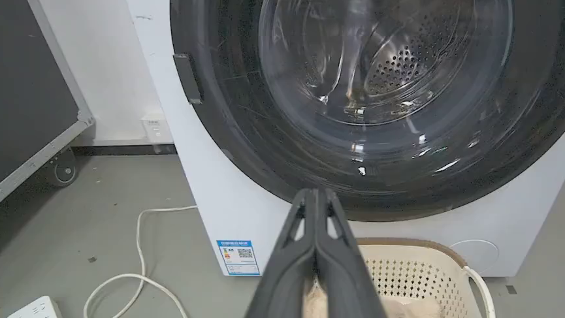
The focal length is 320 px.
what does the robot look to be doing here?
It seems to be doing laundry, with the gripper over a basket in front of a washing machine.

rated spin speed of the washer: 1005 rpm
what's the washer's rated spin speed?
1005 rpm

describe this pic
A gripper hovers over a cream plastic basket on a grey floor, in front of a white front-loading washer with a dark round door.

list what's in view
washing machine, laundry basket, gripper, white cable, power strip, wall outlet, energy label

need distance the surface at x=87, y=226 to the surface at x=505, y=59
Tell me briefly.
Looks like 106.9 cm.

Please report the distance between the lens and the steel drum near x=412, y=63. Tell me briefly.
Maybe 43.1 cm.

